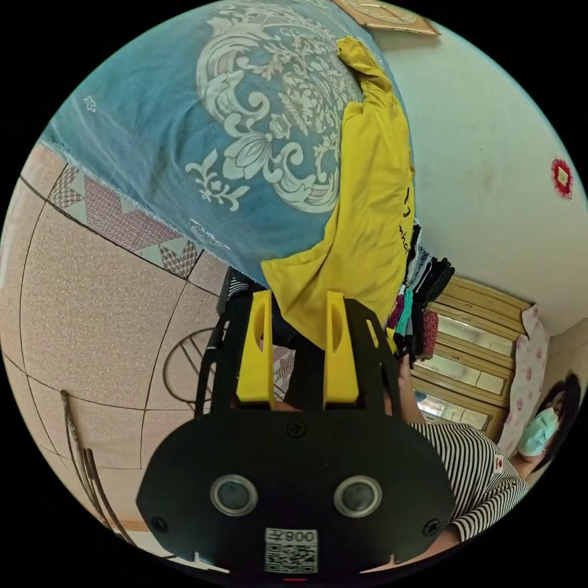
What distance separates point (233, 171) from the camera?
Answer: It's roughly 129 mm from the lens.
What's the z-distance of point (236, 165) from the camera?
Answer: 124 mm.
Of the two, point (158, 298) and point (421, 301), which is closest to the camera?
Answer: Should be point (158, 298).
If you stretched a string from point (233, 171) straight to point (214, 177), how long would it be?
Answer: Just about 22 mm.
What distance is point (159, 290) from the camera at?
Answer: Maybe 616 mm.
